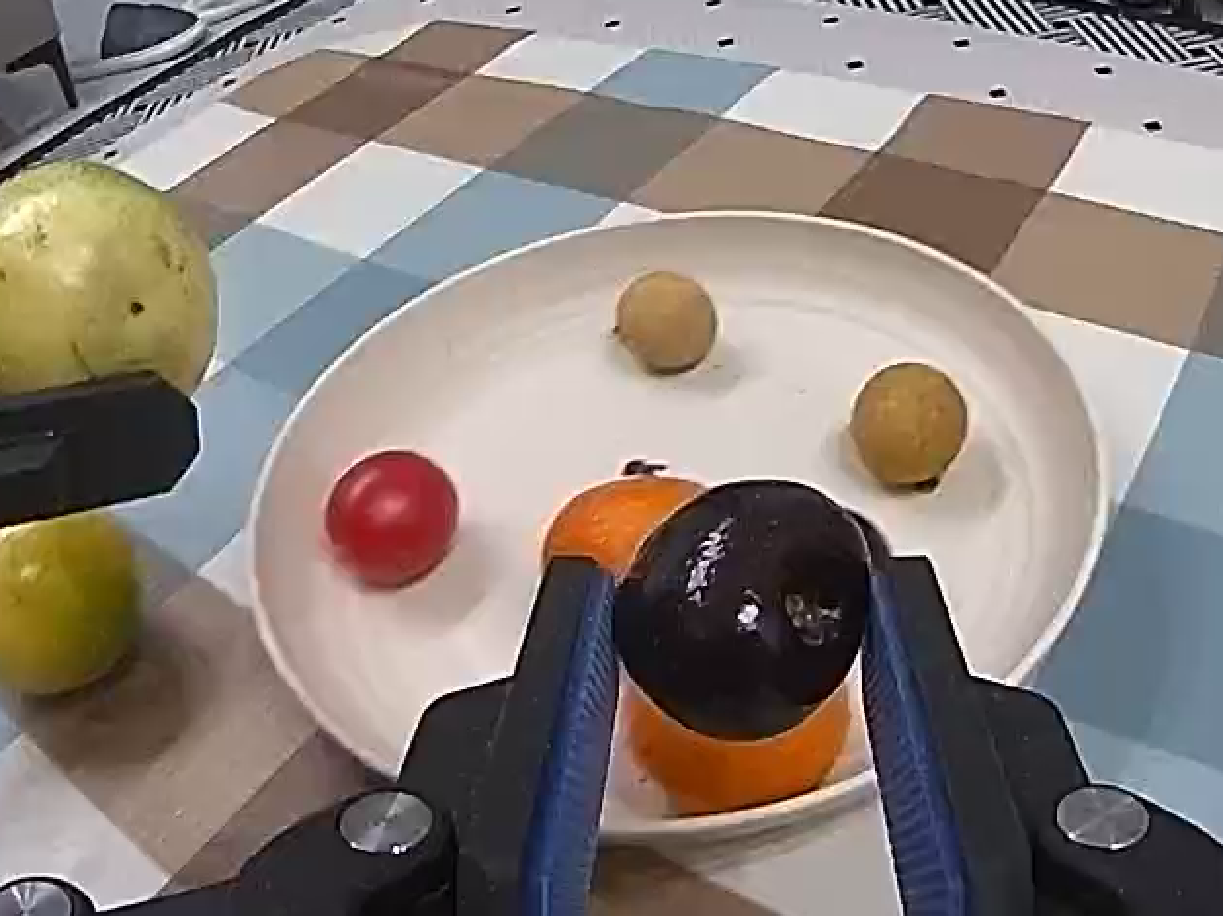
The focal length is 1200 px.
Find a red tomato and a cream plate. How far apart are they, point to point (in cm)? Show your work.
Red tomato: pixel (389, 516), depth ≈ 28.6 cm
Cream plate: pixel (499, 374), depth ≈ 35.8 cm
Difference in the image plane ≈ 3.4 cm
Depth difference = 35.8 - 28.6 = 7.2 cm
Distance = sqrt(difference in the image plane^2 + depth difference^2) = sqrt(3.4^2 + 7.2^2) = 8.0 cm
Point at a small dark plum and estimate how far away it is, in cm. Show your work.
Pixel: (749, 594)
Edge pixels: (687, 724), (806, 487)
Apparent size = sqrt((806 - 687)^2 + (724 - 487)^2) = 265 px
Real size ≈ 2.8 cm
Depth = focal length * real size / apparent size = 1200 * 2.8 / 265 = 12.7 cm
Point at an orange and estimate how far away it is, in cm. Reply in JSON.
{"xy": [704, 772], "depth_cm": 22.0}
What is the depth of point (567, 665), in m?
0.100
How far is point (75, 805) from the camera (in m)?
0.244
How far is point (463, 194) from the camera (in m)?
0.470
